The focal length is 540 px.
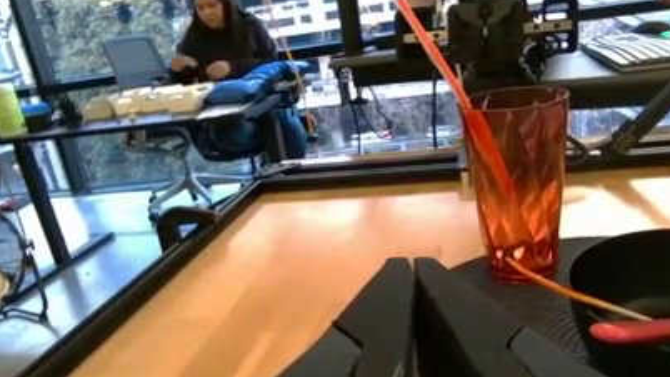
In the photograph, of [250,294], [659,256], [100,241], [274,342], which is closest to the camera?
[659,256]

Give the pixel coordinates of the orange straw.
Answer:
[440, 60]

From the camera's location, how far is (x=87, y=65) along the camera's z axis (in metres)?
3.812

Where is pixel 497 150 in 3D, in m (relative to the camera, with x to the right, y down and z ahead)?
(0.131, -0.030, 0.428)

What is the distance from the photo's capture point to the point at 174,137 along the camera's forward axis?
3.309 meters

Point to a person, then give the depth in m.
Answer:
(217, 35), 2.693 m

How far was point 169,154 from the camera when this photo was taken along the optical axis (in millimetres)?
3511

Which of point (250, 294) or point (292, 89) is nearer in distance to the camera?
point (250, 294)

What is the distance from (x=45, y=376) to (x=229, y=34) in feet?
7.989

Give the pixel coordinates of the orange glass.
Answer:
(517, 177)

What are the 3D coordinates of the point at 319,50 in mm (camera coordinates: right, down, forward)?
(-98, -888, 3494)

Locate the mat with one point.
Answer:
(557, 261)

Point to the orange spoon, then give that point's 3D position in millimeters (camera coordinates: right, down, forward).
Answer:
[577,294], at (161, 70, 347)

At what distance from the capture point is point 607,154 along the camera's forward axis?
2.271 ft

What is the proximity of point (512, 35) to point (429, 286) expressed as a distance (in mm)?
484

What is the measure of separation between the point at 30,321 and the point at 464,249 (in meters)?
2.317

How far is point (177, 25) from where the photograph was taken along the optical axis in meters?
3.609

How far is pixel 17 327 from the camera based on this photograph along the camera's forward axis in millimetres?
2293

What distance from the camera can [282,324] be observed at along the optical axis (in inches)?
18.61

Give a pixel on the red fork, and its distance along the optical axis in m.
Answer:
(652, 327), 0.318 m

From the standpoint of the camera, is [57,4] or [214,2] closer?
[214,2]

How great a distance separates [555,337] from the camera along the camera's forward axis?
383 millimetres

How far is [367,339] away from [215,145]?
2502 mm
